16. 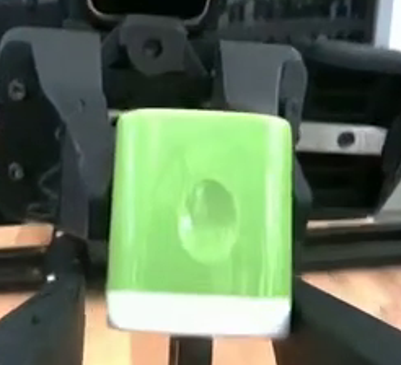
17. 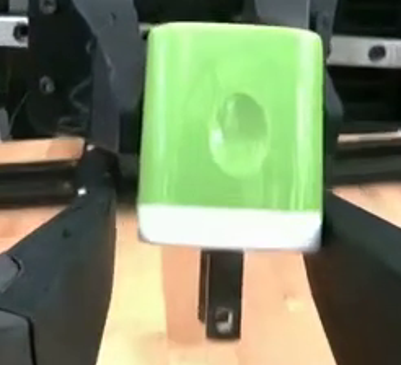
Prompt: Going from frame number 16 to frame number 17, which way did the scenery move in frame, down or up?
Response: up

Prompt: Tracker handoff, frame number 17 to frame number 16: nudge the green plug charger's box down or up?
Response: down

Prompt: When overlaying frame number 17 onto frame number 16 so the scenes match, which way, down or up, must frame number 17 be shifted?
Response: down

